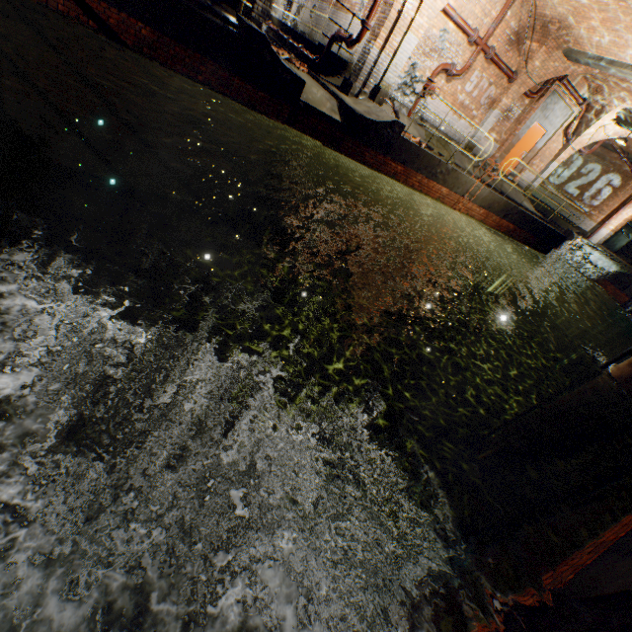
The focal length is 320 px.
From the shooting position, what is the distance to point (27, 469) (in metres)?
4.39

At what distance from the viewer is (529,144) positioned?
14.2 metres

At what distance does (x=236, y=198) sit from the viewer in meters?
9.68

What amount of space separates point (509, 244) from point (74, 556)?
1824 centimetres

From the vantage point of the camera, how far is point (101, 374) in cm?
590

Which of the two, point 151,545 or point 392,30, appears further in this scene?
point 392,30

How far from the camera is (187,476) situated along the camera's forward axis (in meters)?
5.16

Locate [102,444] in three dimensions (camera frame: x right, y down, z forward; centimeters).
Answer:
(-343, 207, 507)

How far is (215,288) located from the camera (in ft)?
28.7

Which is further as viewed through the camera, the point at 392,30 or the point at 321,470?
the point at 392,30

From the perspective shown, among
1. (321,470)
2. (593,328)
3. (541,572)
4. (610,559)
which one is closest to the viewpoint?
(610,559)

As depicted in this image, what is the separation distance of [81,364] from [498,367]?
50.3ft

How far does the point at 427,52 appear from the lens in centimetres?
1033

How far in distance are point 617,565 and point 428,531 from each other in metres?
5.30

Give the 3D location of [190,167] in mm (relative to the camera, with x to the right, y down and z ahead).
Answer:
(-3440, -4060, 8633)

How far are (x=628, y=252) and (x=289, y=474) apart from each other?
40.2 meters

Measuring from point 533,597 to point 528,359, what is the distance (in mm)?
18043

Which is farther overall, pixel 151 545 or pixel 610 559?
pixel 151 545

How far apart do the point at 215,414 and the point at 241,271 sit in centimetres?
473

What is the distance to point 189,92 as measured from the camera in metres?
7.44

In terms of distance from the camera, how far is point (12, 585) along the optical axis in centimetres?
350

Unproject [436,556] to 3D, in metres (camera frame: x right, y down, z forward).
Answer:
(0.77, 1.53, 2.01)

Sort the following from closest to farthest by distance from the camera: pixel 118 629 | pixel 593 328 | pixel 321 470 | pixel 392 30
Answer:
pixel 118 629, pixel 321 470, pixel 392 30, pixel 593 328
